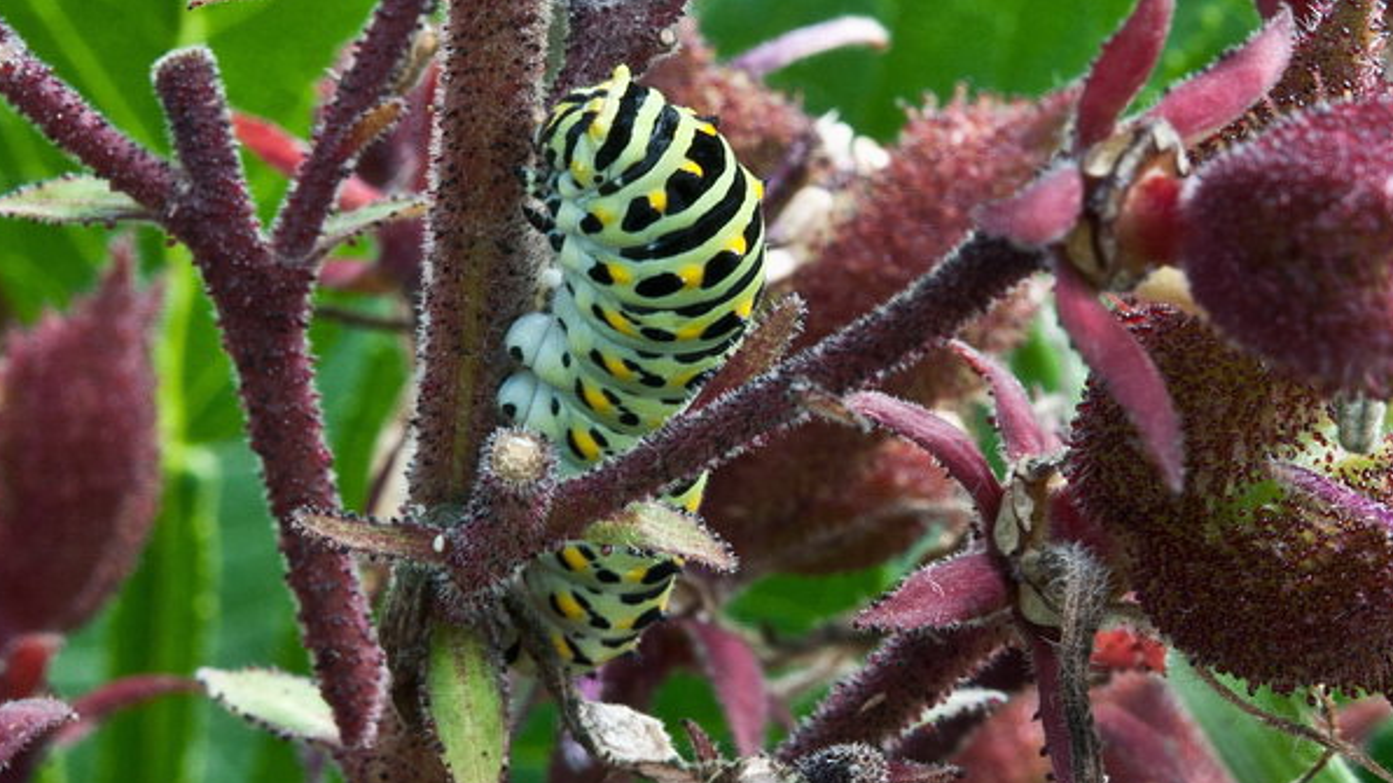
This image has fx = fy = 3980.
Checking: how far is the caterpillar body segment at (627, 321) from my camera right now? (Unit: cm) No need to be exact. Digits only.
19

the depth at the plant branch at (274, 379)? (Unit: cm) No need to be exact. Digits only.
18

